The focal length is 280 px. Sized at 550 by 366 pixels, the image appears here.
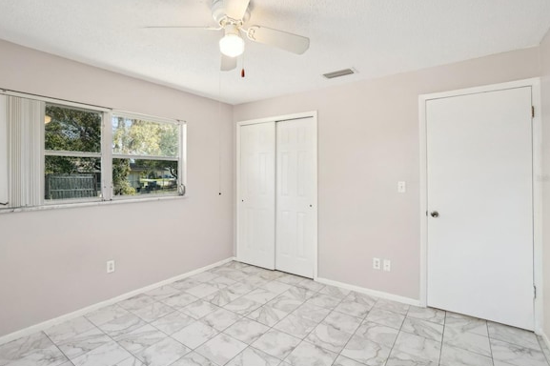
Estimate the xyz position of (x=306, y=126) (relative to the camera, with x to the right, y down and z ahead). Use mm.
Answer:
(400, -729, 3585)

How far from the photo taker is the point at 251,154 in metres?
4.09

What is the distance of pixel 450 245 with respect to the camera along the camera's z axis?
2.71 metres

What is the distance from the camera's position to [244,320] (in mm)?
2548

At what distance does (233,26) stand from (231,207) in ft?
9.75

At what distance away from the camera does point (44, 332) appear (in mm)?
2291

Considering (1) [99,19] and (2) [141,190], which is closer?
(1) [99,19]

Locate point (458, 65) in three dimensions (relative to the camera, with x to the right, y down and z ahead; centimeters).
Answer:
(171, -110, 266)

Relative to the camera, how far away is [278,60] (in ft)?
8.47

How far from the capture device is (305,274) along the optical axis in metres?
3.62

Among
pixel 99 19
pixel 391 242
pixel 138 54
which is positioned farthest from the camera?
pixel 391 242

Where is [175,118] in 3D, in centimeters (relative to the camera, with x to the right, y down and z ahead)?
(-125, -81, 345)

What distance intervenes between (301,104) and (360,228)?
5.57 feet

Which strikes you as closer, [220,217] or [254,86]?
[254,86]

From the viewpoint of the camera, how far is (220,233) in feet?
13.5

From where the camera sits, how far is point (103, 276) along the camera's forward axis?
2.76 m

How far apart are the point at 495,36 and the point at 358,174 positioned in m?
1.63

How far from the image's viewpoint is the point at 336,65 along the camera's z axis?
2704 mm

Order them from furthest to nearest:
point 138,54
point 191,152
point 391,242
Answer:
1. point 191,152
2. point 391,242
3. point 138,54

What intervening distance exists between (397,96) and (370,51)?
0.73m

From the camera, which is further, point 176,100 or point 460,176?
point 176,100

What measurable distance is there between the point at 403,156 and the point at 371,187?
46cm

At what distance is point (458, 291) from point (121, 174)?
358 cm
